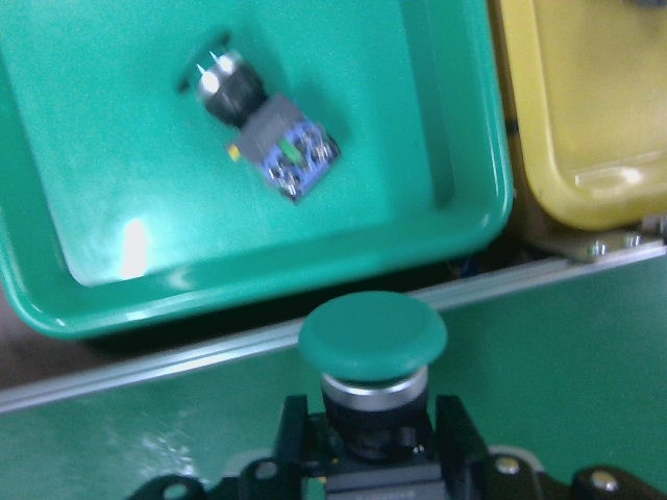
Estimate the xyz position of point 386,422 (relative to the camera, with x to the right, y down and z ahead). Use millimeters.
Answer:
(13, 44, 124)

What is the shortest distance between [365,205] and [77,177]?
148 mm

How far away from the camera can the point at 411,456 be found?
11.8cm

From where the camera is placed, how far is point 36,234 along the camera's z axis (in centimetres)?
24.4

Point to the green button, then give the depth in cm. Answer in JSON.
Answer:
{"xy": [372, 333], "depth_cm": 13.3}

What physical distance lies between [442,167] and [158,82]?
14.9 centimetres

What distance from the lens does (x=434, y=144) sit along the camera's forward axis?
247 mm

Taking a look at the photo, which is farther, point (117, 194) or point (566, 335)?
point (117, 194)

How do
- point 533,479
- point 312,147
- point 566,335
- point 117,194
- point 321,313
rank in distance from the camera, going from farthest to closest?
point 117,194
point 312,147
point 566,335
point 321,313
point 533,479

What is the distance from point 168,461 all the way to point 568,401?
16.9cm

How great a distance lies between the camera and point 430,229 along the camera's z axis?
25.0cm

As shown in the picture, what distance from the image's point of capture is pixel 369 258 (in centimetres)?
24.2

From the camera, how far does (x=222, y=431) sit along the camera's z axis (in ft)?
0.661

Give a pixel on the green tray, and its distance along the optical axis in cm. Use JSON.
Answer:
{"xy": [95, 146], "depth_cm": 24.5}

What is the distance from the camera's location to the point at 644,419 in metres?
0.204

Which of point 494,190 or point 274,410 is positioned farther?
point 494,190

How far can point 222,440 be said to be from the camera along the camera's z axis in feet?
0.663

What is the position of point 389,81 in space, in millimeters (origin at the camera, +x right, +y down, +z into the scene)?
(27, -85, 243)

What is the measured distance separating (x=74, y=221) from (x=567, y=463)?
0.261 m
